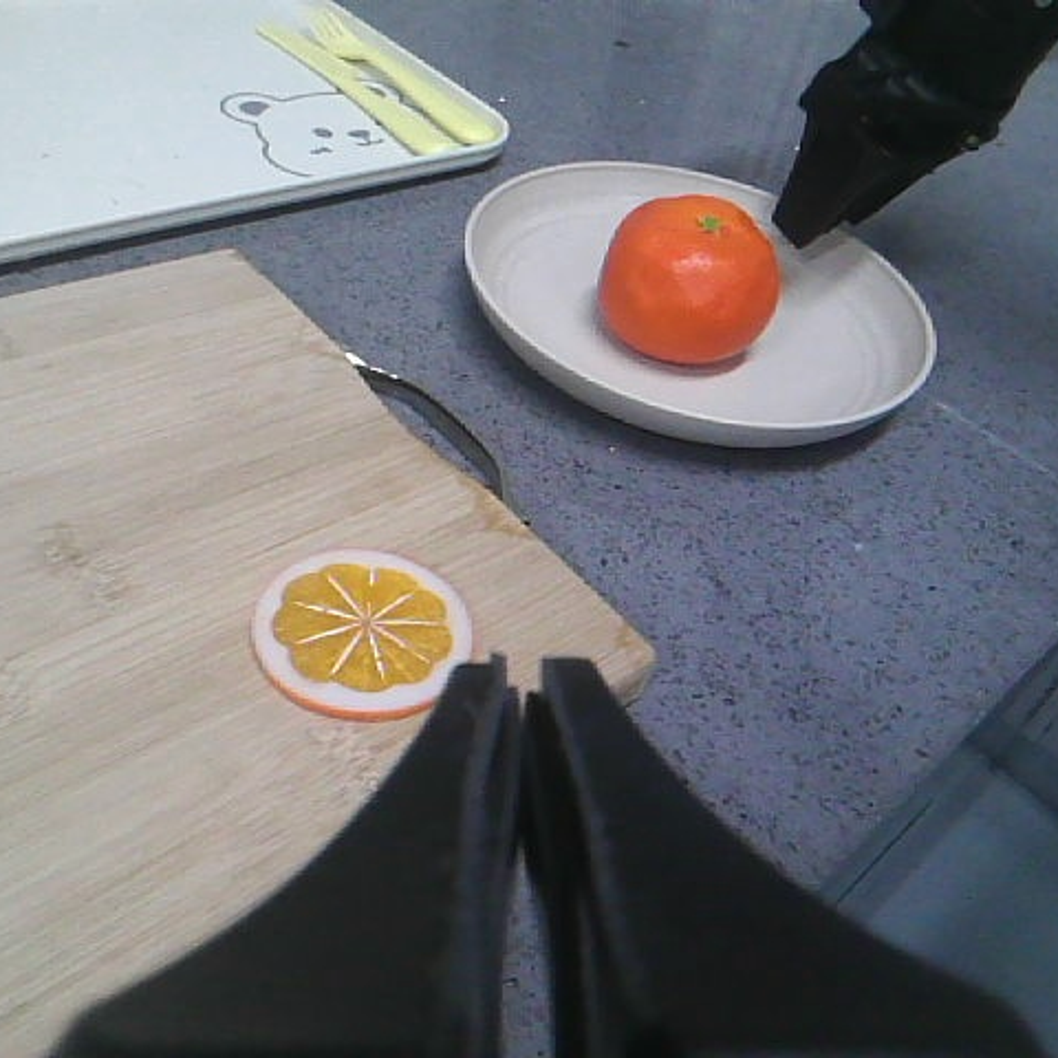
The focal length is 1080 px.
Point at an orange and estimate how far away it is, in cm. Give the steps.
Pixel: (688, 281)
Opposite edges: (600, 278), (779, 278)
Size in pixels = 779 - 600 = 179 px
True size: about 7.1 cm
Depth = focal length * true size / size in pixels = 1080 * 7.1 / 179 = 42.8 cm
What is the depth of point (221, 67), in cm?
57.6
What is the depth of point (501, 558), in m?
0.327
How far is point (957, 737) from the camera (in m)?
0.326
